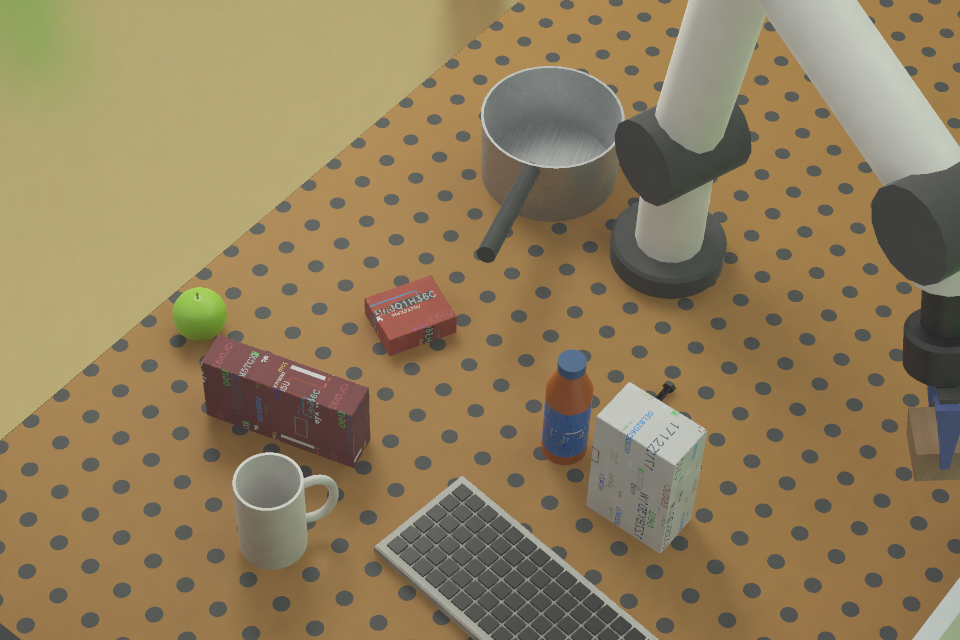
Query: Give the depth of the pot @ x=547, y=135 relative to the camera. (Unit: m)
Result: 2.56
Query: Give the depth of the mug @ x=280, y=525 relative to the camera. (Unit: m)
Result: 2.10
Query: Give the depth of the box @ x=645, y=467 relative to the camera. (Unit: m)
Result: 2.09
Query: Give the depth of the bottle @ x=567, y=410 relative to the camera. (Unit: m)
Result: 2.17
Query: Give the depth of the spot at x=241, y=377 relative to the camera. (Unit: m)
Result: 2.20
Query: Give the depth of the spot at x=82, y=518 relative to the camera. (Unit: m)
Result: 2.19
